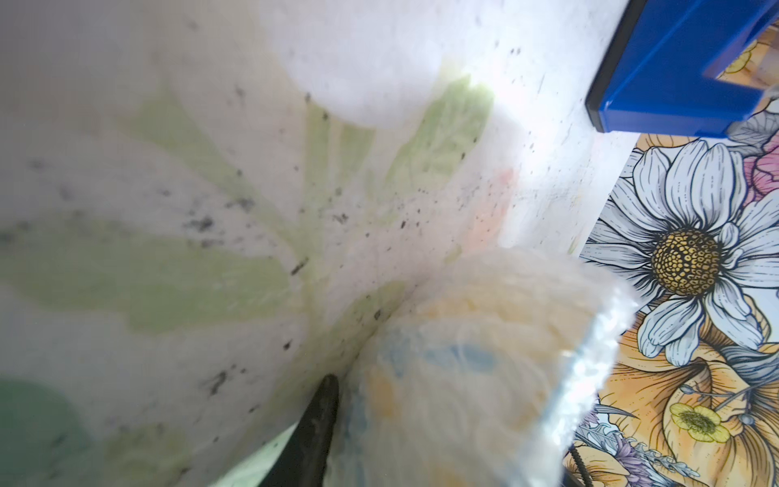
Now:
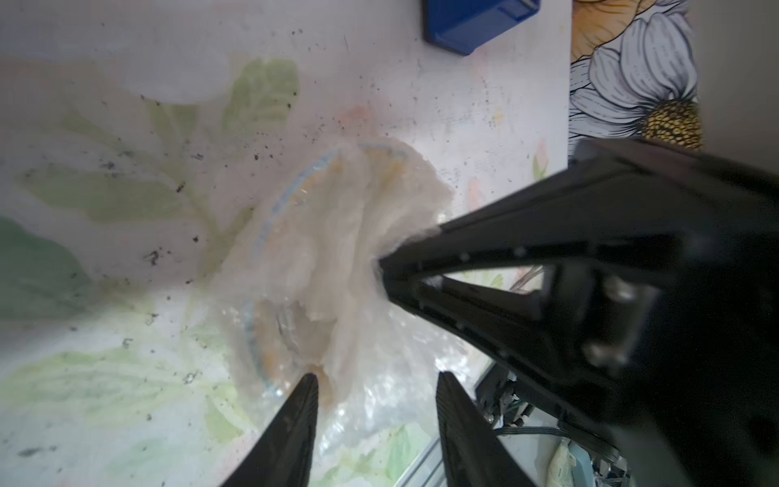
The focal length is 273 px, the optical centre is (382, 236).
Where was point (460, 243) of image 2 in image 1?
moved
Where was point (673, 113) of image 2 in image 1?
[692, 240]
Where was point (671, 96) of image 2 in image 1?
[697, 225]
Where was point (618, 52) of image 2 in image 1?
[670, 162]
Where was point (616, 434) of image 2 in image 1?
out of view
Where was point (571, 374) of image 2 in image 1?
moved
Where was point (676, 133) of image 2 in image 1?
[686, 259]
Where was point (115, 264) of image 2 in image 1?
[147, 402]
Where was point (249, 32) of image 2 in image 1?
[477, 32]
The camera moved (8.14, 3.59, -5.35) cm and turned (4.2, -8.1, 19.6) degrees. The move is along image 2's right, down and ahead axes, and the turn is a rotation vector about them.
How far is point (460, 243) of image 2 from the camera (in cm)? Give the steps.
In image 1: it moved, so can't triangulate
Depth ≈ 9.2 cm
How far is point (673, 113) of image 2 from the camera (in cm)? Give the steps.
In image 1: (692, 240)
Lens distortion: small
Without the rotation = (692, 240) rotated by (-4.2, 8.1, -19.6) degrees = (775, 131)
Shift in x = 775 - 673 = 102 px
Pixels from centre = 775 - 382 = 393 px
Depth = (focal length * move right - pixels from centre * move ahead) / shift = (273 * 8.14 - 393 * (-5.35)) / 102 = (2222.22 - (-2102.55)) / 102 = 4324.77 / 102 = 42.4 cm
